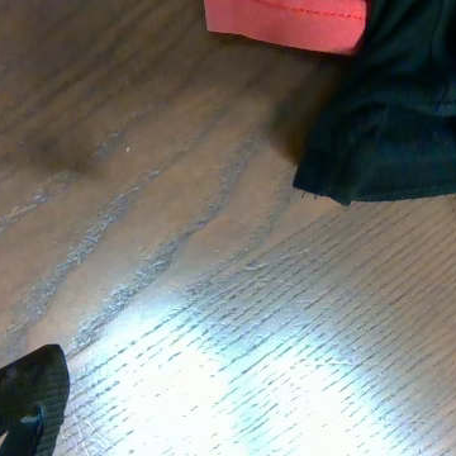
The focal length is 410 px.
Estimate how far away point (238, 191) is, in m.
0.16
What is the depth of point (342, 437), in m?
0.19
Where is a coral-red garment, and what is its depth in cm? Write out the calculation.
Position in the image: (308, 24)
Opposite edges: (208, 27), (364, 27)
Apparent span = 364 − 208 = 156 px
Physical span ≈ 5.4 cm
Distance from the camera = focal length × physical span / apparent span = 410 × 5.4 / 156 = 14.2 cm
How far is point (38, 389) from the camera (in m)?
0.09
